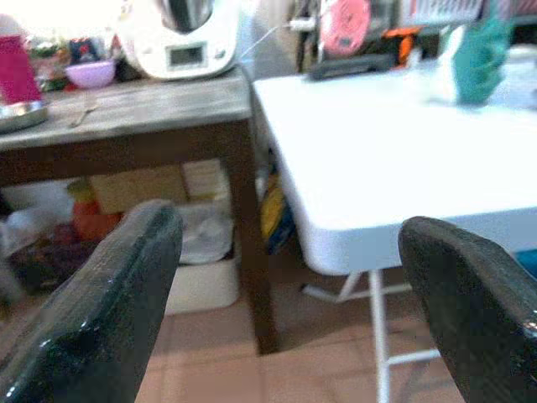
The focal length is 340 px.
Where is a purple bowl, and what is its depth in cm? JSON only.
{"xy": [96, 75], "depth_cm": 98.4}
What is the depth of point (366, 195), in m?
0.27
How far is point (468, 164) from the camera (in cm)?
30.3
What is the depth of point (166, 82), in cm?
95.9
